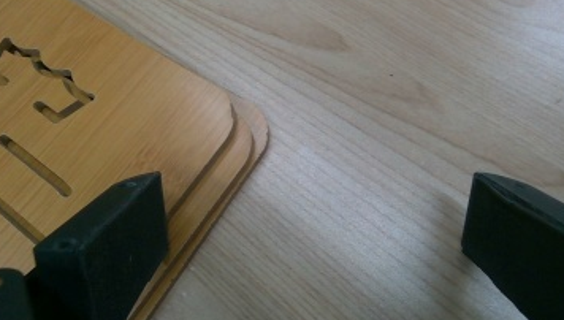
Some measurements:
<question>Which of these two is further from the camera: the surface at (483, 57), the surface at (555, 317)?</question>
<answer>The surface at (483, 57).</answer>
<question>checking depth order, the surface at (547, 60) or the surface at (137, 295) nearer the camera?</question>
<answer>The surface at (137, 295).</answer>
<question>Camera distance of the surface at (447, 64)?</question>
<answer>Approx. 120 millimetres.</answer>
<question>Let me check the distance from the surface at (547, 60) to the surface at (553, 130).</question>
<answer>Approx. 27 millimetres.</answer>
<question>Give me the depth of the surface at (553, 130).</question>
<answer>Approx. 109 millimetres.</answer>
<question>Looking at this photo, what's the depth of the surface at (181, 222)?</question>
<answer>Approx. 102 millimetres.</answer>
